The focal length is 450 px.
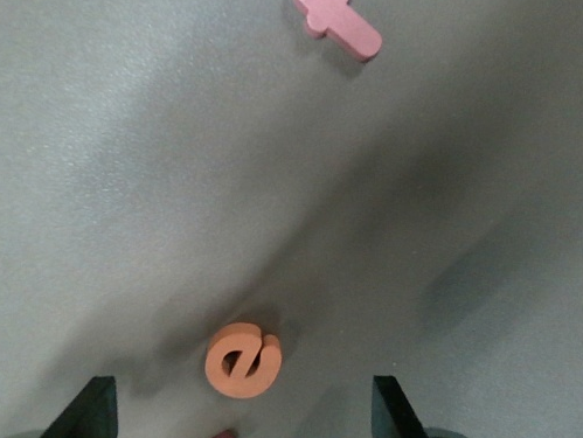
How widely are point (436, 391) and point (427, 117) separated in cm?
10.3

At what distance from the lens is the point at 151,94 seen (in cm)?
14.0

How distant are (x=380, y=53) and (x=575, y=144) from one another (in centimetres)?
7.7

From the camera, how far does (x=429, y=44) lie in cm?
14.7

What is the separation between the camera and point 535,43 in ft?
0.497

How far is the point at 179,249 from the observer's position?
0.498 feet

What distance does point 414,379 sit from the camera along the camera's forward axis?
172mm

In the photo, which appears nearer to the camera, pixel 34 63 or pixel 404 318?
pixel 34 63

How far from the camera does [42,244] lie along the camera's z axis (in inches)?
5.75

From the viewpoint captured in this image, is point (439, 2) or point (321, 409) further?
point (321, 409)

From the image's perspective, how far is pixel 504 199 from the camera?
0.162m

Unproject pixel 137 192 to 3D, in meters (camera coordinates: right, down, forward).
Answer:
(-0.051, -0.009, 0.146)

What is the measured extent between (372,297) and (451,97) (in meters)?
0.074

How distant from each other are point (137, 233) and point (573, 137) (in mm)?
153

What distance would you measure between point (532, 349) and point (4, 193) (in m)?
0.196

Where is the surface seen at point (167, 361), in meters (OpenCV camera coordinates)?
(-0.044, 0.051, 0.160)

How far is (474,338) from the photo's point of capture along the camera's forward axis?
17.2 centimetres

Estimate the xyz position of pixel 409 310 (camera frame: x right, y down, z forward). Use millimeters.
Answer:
(43, 33, 166)

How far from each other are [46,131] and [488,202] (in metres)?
0.150

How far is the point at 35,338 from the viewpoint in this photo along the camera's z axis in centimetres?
15.2

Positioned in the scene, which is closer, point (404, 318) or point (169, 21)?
point (169, 21)
